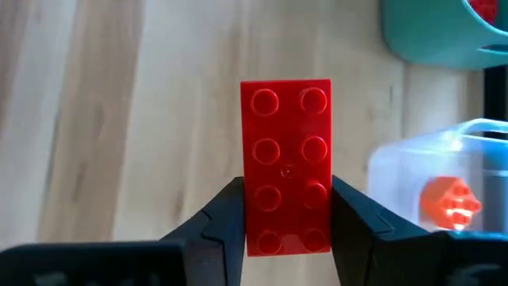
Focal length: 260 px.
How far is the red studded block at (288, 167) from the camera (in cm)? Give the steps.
Actual size ≈ 6.0 cm
Endpoints: (285, 81), (291, 253)
Size in the image = √((291 - 285)² + (253 - 81)²) = 172 px
Depth = focal length · actual size / size in the image = 260 · 6.0 / 172 = 9.1 cm
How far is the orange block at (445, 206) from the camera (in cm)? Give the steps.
Actual size ≈ 4.0 cm
Endpoints: (431, 219), (467, 186)
Size in the image = √((467 - 431)² + (219 - 186)²) = 49 px
Depth = focal length · actual size / size in the image = 260 · 4.0 / 49 = 21.2 cm
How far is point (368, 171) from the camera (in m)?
0.23
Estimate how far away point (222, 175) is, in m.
0.19
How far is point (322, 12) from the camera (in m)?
0.23
